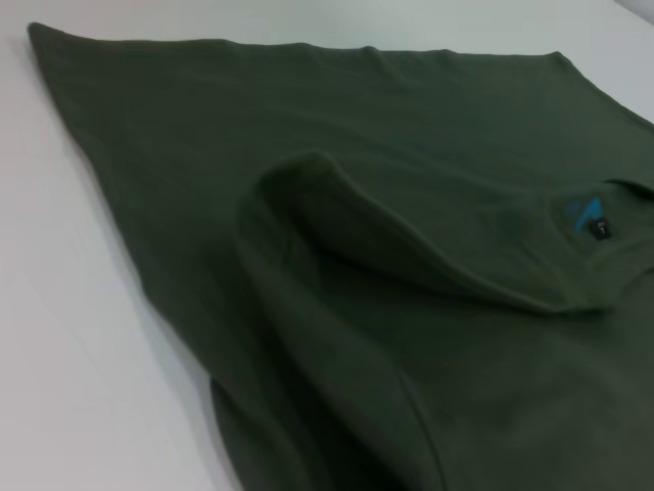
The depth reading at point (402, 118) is 0.466 meters.
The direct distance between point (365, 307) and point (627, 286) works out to 0.177 meters.
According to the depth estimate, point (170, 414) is 0.231 meters from the camera.
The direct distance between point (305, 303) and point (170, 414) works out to 0.079 meters.
